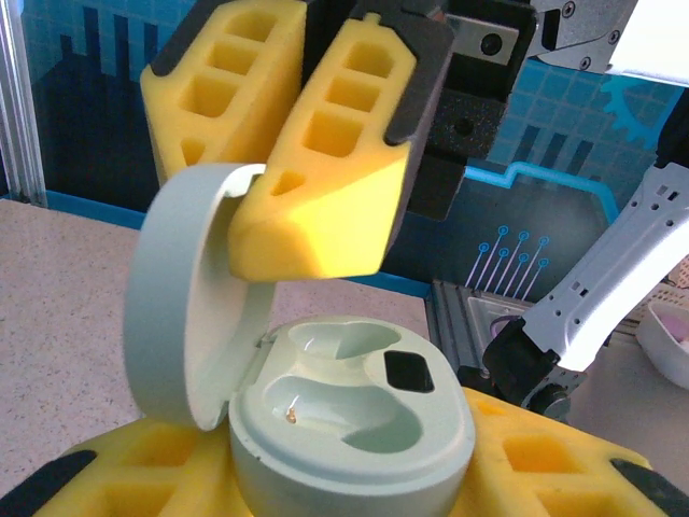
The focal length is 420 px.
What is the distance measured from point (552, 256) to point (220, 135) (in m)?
0.743

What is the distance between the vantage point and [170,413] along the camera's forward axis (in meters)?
0.062

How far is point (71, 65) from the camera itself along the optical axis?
62.4 centimetres

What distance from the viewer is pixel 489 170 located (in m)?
0.652

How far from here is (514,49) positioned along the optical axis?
0.118m

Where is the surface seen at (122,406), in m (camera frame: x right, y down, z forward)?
(-0.222, 0.148, 0.414)

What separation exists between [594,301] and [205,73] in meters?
0.382

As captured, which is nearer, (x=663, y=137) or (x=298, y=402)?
(x=298, y=402)

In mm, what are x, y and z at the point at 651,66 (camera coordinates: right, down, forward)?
(173, -108, 233)

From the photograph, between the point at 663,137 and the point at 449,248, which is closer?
the point at 663,137

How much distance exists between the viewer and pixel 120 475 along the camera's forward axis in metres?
0.062

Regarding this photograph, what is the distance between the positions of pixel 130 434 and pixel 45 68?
2.507 ft

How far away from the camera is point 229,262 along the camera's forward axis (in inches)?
2.75

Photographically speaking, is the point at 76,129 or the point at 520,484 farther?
the point at 76,129

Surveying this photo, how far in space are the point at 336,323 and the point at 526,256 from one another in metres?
0.698

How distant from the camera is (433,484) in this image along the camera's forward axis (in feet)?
0.200

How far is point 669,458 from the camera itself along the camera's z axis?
0.527 m
